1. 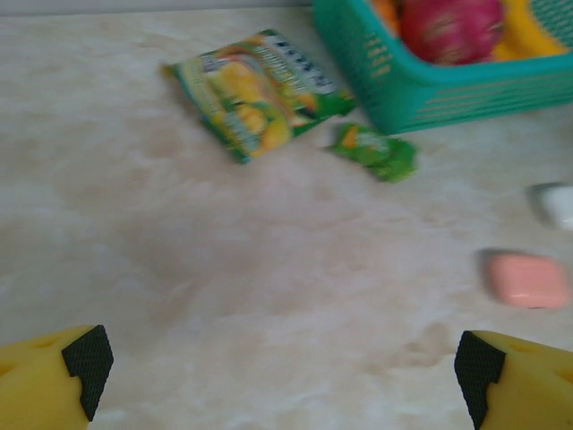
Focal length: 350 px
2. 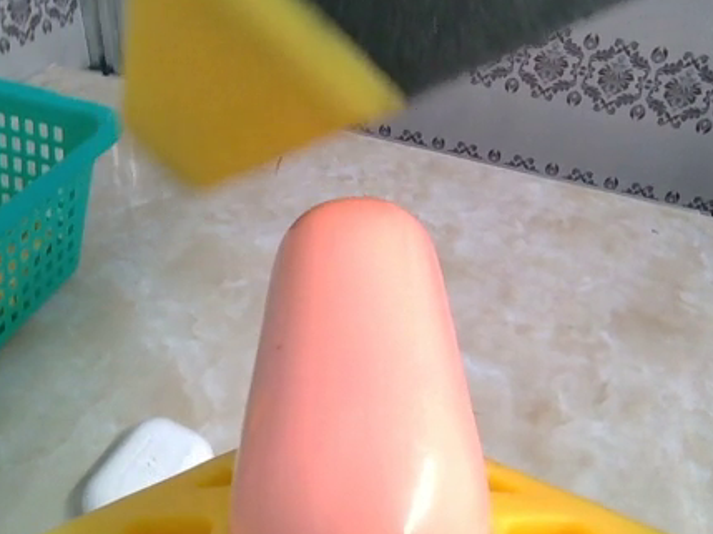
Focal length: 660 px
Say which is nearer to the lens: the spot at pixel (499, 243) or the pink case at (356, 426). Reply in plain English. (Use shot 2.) The pink case at (356, 426) is nearer the lens.
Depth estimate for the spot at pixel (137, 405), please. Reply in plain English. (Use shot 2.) The camera is 356 millimetres from the spot at pixel (137, 405).
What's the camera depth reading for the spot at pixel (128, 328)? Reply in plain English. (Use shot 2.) The camera is 399 millimetres from the spot at pixel (128, 328).
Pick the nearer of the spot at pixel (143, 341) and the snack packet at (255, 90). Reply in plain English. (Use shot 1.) The spot at pixel (143, 341).
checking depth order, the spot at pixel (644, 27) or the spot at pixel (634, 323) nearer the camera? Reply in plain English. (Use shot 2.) Closer: the spot at pixel (634, 323)
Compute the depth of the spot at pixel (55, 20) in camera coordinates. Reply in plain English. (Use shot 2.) Roughly 658 millimetres from the viewpoint.
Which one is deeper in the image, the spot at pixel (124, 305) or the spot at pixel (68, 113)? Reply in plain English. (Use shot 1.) Probably the spot at pixel (68, 113).
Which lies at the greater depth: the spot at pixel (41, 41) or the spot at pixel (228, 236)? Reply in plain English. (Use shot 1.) The spot at pixel (41, 41) is the more distant one.
